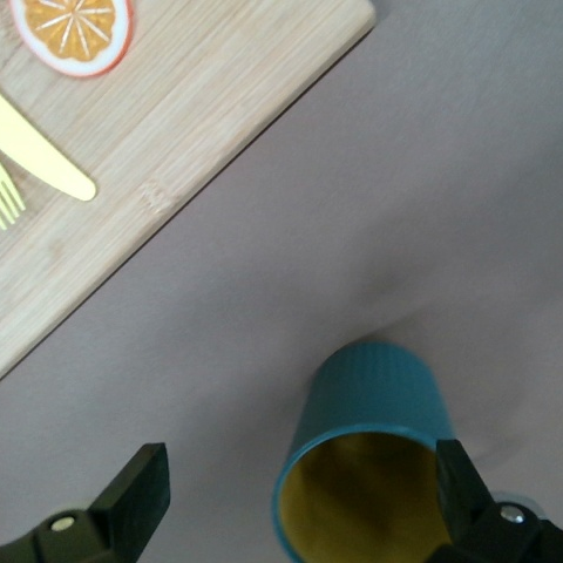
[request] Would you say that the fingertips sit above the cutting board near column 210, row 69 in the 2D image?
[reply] No.
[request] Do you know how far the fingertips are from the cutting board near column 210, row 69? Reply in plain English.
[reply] The cutting board near column 210, row 69 sits 17.8cm from the gripper's fingertips.
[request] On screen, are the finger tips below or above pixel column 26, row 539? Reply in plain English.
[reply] The finger tips appear above pixel column 26, row 539 in the image.
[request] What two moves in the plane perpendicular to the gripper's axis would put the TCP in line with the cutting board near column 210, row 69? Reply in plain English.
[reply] The alignment correction needed for the cutting board near column 210, row 69 in the gripper's own frame is 4.7cm to the left and 15.6cm up.
